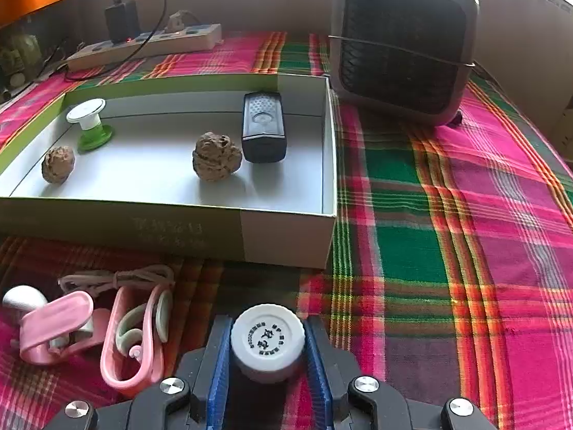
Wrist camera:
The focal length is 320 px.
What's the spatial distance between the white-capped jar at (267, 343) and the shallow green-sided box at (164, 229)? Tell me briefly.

0.069 m or so.

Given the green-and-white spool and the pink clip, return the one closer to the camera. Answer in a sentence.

It's the pink clip.

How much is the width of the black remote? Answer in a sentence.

I'd say 0.026 m.

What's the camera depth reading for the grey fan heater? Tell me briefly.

Maybe 0.185 m.

